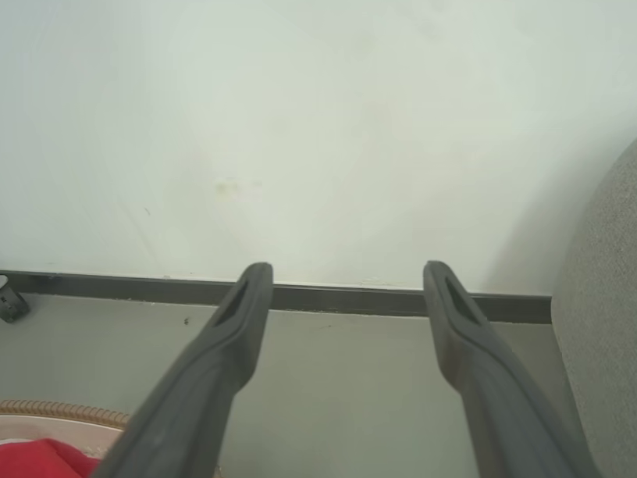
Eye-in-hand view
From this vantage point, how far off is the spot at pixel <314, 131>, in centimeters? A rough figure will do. 40
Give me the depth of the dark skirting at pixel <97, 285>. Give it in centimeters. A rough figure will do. 65
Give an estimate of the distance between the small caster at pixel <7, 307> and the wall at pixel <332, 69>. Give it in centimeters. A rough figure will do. 64
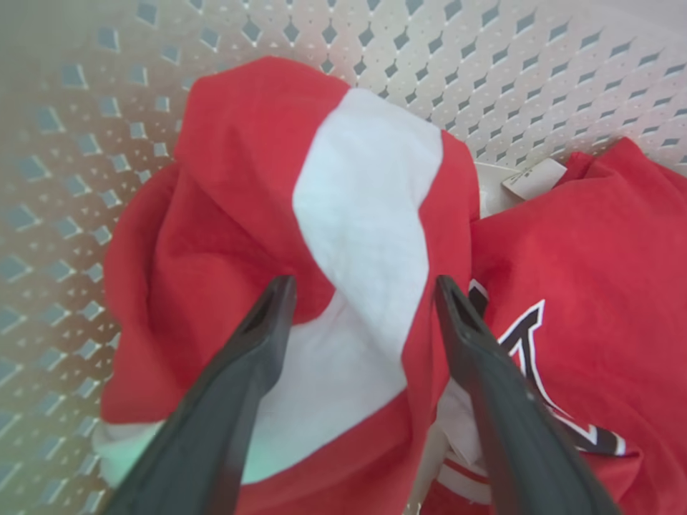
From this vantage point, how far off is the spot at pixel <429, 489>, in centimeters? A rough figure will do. 15
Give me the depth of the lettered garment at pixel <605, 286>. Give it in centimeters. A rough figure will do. 12
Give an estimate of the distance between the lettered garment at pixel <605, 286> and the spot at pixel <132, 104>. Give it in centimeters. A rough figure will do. 19
